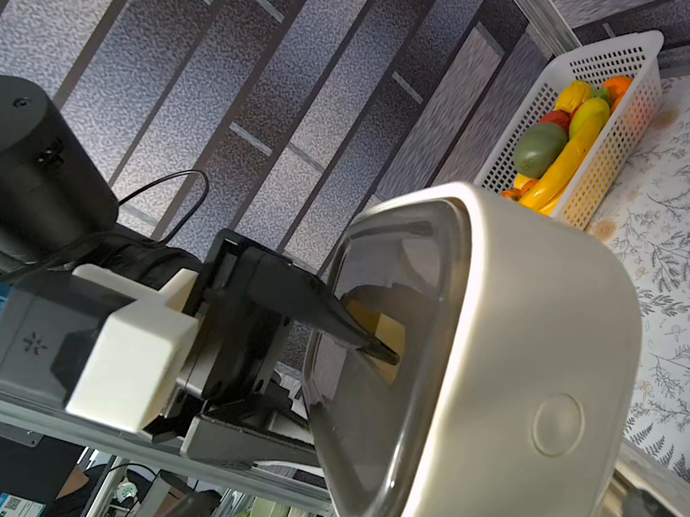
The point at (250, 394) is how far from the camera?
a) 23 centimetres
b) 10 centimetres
a
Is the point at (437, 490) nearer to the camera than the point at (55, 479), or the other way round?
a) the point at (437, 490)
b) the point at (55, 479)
a
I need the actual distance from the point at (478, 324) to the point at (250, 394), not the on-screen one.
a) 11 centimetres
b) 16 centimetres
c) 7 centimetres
b
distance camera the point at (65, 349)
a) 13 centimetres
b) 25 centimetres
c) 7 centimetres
a
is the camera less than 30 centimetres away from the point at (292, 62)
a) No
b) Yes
a
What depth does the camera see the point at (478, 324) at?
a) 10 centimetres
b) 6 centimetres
a
